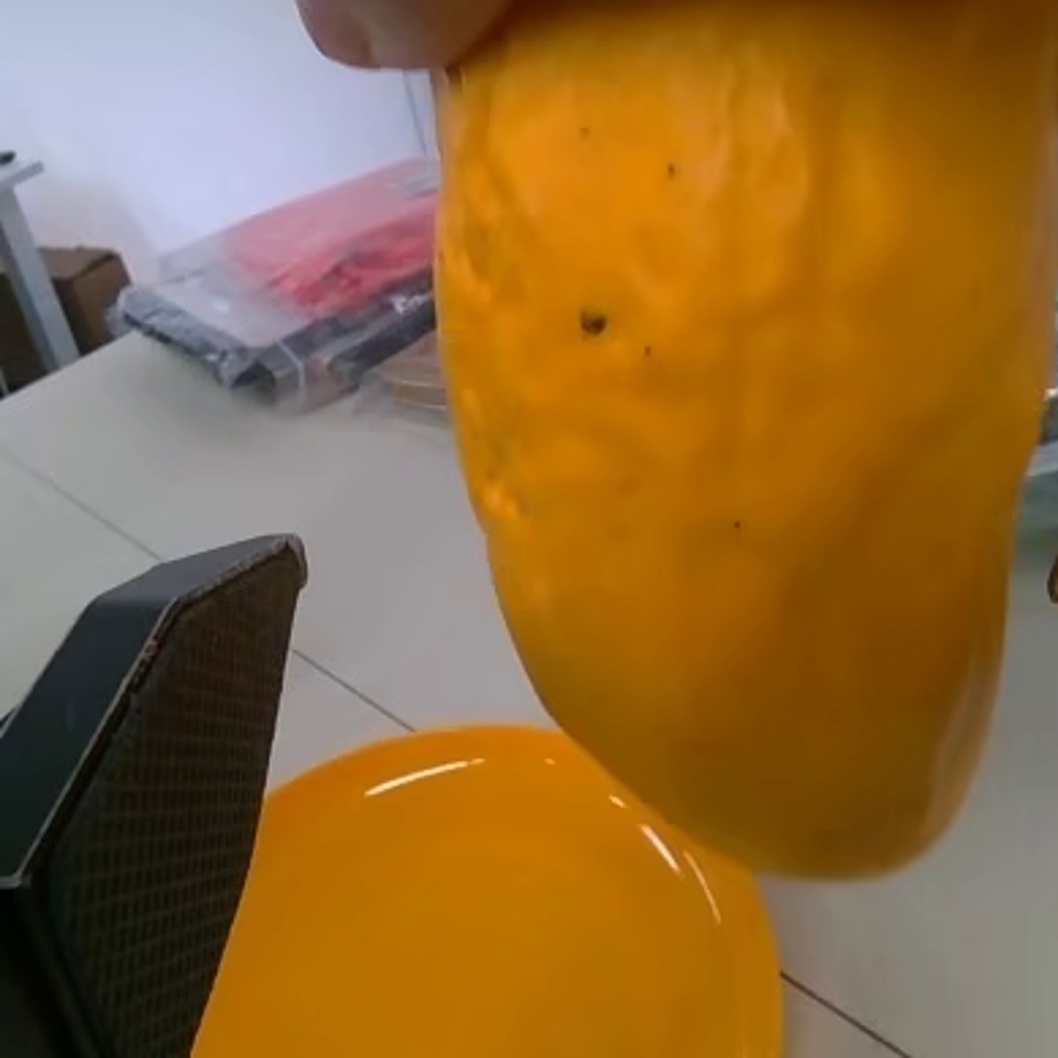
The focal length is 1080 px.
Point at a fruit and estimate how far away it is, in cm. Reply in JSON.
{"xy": [754, 194], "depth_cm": 6.5}
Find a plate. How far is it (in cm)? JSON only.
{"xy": [488, 969], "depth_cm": 32.7}
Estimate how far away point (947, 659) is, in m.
0.083
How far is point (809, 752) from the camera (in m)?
0.082
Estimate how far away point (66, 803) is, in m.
0.060
